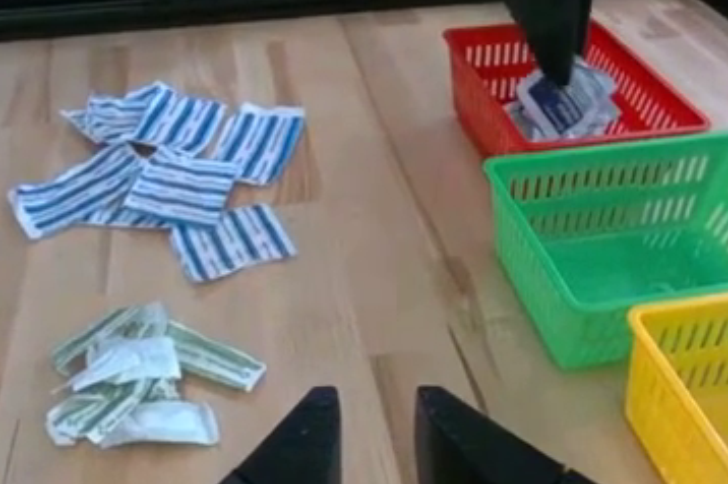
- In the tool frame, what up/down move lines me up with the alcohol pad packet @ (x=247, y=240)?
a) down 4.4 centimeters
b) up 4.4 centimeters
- a)
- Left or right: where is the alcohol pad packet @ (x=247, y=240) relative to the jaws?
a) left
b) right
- a)
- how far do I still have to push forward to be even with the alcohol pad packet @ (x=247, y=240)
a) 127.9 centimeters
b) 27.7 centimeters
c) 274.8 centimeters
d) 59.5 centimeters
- b)
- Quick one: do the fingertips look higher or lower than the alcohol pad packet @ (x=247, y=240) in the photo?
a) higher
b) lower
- b)
